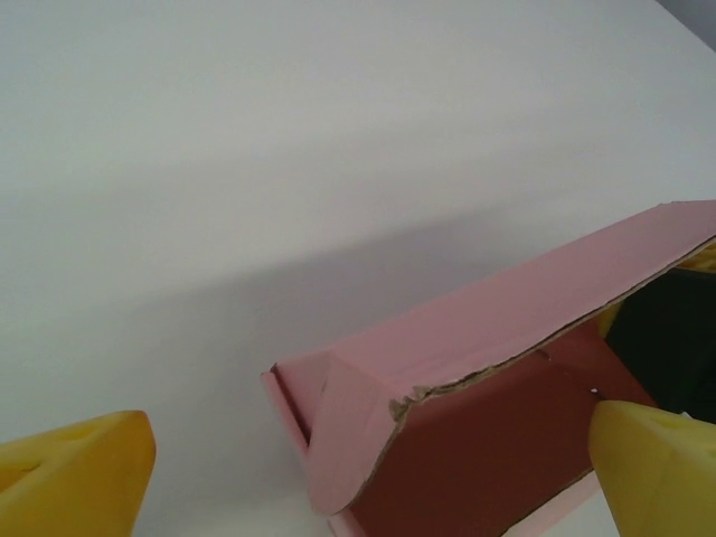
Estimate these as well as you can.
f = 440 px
Please determine whether pixel column 398, row 114 is closer to the camera than pixel column 309, row 516.
No
How far off is pixel column 437, row 60 from whoever took this picture?
Around 40.4 centimeters
Find out if pixel column 113, row 431 is farther than 3.3 centimeters from the camera
Yes
From the camera's point of view, which is nearer: pixel column 636, row 511 or pixel column 549, row 46?
Pixel column 636, row 511
Please determine how far apart pixel column 100, row 96 and pixel column 398, row 114 are.
Around 22.1 centimeters
distance pixel column 549, row 46 and pixel column 309, row 516
Around 48.7 centimeters
Tell me the distance from the camera to pixel column 100, row 96.
Around 30.5 centimeters
I want to know how far pixel column 113, row 431 is from pixel column 437, row 60.
Around 41.0 centimeters
